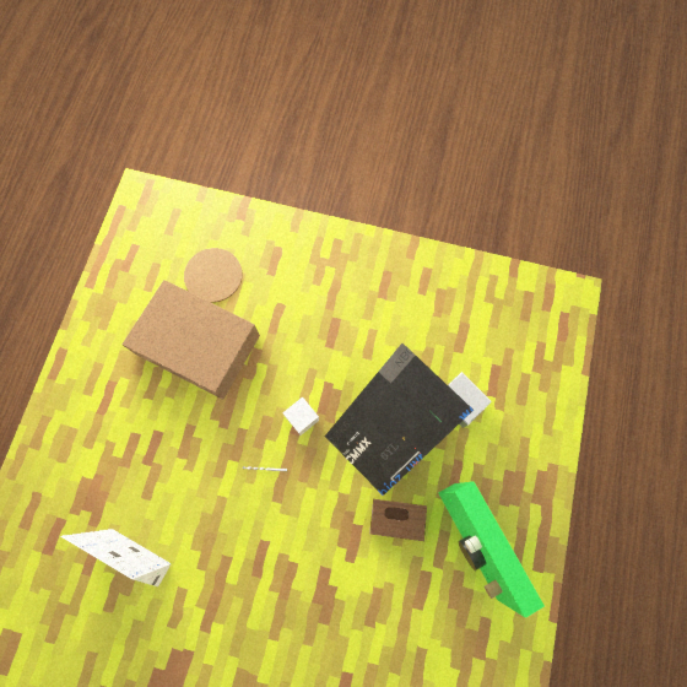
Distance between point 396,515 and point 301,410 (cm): 19.3
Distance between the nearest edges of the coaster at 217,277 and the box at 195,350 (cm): 0.8
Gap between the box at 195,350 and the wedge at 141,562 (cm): 22.0
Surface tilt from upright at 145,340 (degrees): 90
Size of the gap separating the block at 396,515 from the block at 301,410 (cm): 13.2
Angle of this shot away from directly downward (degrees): 16
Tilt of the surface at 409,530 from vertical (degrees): 90
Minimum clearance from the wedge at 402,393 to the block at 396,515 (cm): 0.5
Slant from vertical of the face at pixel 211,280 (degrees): 90
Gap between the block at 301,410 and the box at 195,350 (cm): 9.1
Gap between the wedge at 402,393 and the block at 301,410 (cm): 2.1
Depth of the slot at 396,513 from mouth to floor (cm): 1.3
